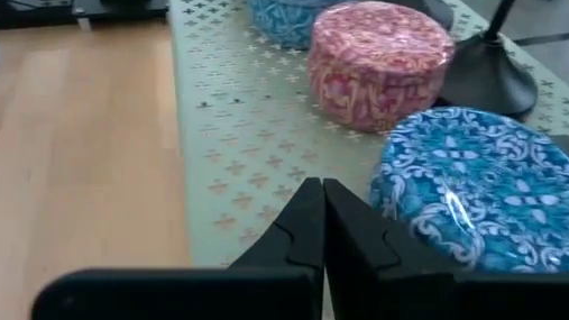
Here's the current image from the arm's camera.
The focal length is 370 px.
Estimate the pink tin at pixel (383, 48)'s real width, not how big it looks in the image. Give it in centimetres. 6 cm
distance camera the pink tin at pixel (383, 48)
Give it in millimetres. 145 mm
